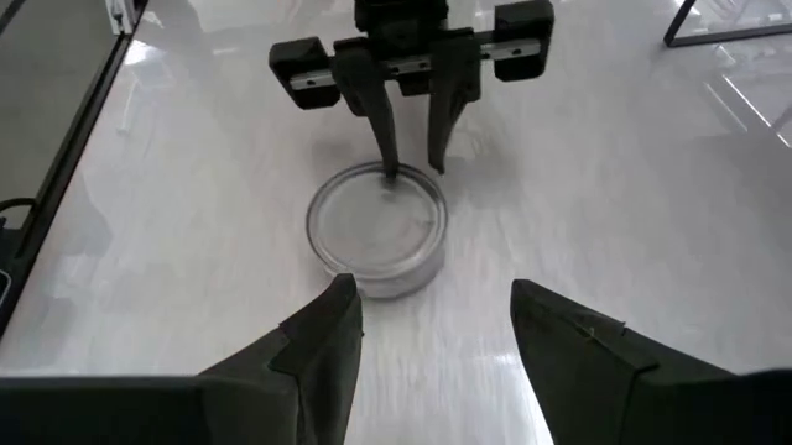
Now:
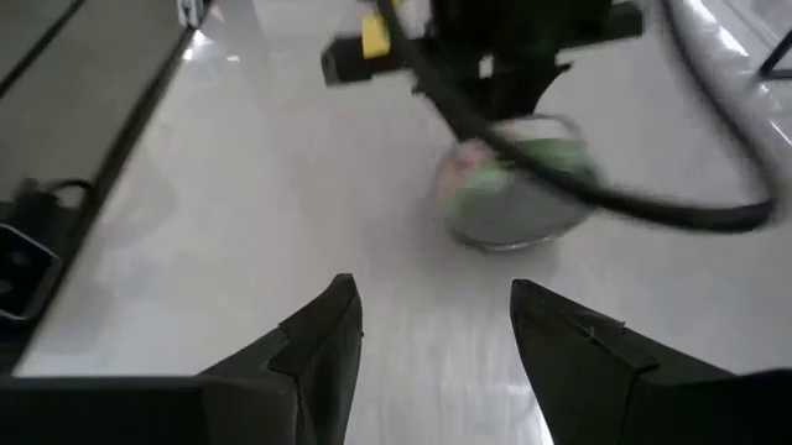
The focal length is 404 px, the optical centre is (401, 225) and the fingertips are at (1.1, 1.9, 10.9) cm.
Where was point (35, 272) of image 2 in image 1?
out of view
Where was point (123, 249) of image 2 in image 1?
[80, 261]
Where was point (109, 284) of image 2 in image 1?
[70, 297]
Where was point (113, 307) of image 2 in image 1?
[76, 320]
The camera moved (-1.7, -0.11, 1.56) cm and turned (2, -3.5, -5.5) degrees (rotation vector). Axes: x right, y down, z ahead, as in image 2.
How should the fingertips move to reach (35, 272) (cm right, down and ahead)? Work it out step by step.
Match in image 1: out of view, so can't triangulate
Depth by eye ≈ 23.0 cm
Right of the camera ≈ -21.2 cm
Down from the camera ≈ 2.7 cm
Offset = (right, down, depth) - fingertips = (-21.2, 2.7, 23.0) - (1.1, 1.9, 10.9) = (-22.3, 0.8, 12.1) cm
Between the fingers? no
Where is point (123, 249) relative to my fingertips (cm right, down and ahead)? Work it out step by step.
Match in image 1: (80, 261)
Lens distortion: small
With the camera's turn undone = (80, 261) rotated by (-2, 3.5, 5.5) degrees = (115, 245)
Disparity in x = 115 - 123 = -8 px, too small to triangulate
Depth by eye ≈ 27.2 cm
Right of the camera ≈ -19.0 cm
Down from the camera ≈ 1.6 cm
Offset = (right, down, depth) - fingertips = (-19.0, 1.6, 27.2) - (1.1, 1.9, 10.9) = (-20.1, -0.3, 16.3) cm
Between the fingers? no
